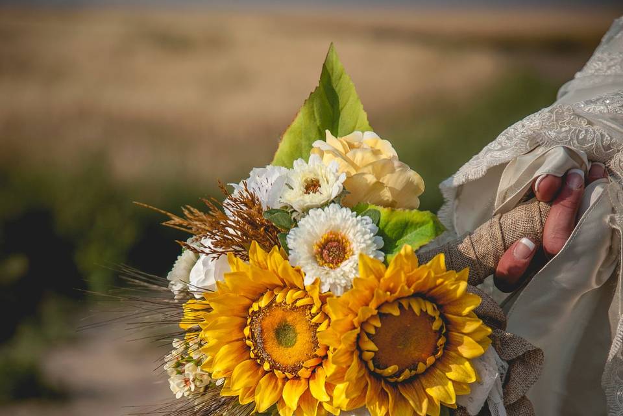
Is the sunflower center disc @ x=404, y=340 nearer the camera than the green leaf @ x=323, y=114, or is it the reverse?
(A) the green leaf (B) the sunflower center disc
B
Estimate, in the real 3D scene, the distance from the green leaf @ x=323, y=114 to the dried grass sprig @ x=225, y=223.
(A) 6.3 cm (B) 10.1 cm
B
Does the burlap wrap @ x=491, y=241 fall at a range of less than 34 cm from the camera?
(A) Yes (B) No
B
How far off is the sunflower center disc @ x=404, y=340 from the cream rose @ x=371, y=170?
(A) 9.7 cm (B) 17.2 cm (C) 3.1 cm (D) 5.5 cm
A
